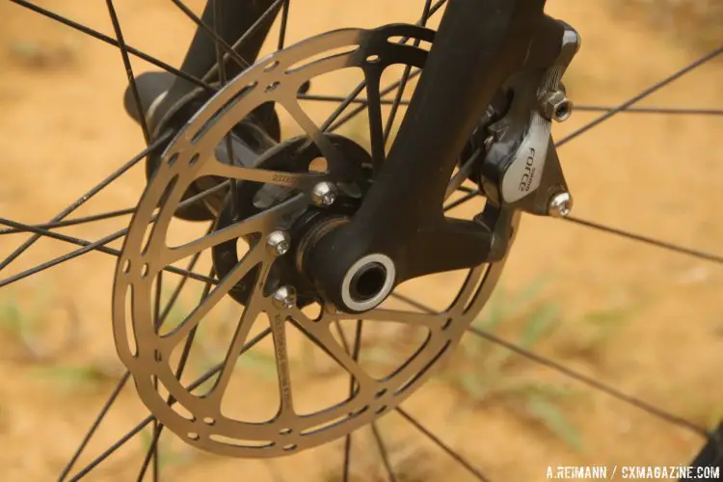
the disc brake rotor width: 139 mm
